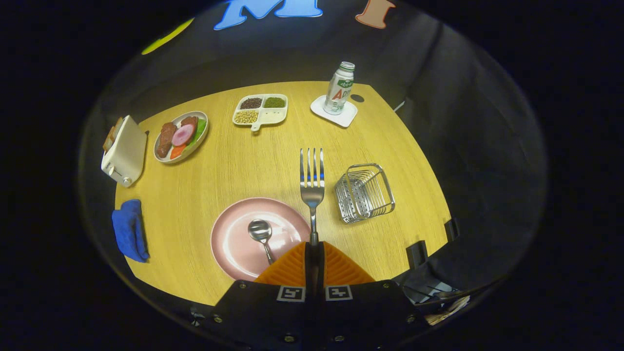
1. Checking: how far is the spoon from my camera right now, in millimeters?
266 mm.
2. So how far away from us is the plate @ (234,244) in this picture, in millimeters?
253 mm.
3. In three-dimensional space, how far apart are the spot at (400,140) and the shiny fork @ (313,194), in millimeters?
455 mm.
